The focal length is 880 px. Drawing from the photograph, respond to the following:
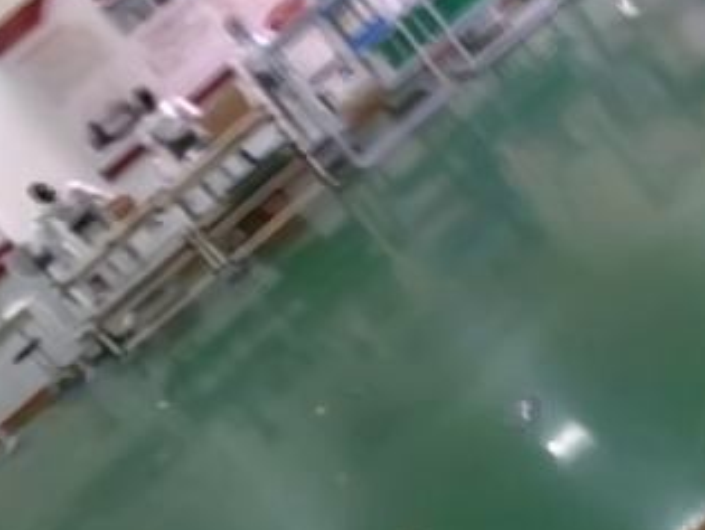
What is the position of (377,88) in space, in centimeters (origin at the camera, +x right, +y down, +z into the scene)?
(19.9, -135.3, 688.2)

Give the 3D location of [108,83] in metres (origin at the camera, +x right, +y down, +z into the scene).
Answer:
(-1.884, -1.397, 7.053)

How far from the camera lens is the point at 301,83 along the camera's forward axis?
22.335ft

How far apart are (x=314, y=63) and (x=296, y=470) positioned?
4.34 m

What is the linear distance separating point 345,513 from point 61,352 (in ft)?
15.21

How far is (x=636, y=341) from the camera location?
2.34 meters

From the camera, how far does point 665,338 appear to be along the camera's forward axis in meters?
2.25

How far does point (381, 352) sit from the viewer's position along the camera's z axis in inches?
141.52

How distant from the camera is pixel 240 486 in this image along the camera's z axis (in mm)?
3438

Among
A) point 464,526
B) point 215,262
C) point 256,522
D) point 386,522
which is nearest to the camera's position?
point 464,526

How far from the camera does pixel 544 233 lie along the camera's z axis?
11.100ft

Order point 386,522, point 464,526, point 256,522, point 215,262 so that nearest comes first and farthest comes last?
1. point 464,526
2. point 386,522
3. point 256,522
4. point 215,262

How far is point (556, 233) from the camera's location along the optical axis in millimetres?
3313

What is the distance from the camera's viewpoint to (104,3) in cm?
700.4

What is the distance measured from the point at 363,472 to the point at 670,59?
7.991 ft

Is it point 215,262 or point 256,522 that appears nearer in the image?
point 256,522

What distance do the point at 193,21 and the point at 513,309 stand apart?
4.91m

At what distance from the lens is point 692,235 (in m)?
2.58

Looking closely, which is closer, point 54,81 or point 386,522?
point 386,522

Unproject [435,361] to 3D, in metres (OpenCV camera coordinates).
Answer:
(0.302, 0.351, 3.165)

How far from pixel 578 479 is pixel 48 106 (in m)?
5.99

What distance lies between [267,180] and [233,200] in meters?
0.29
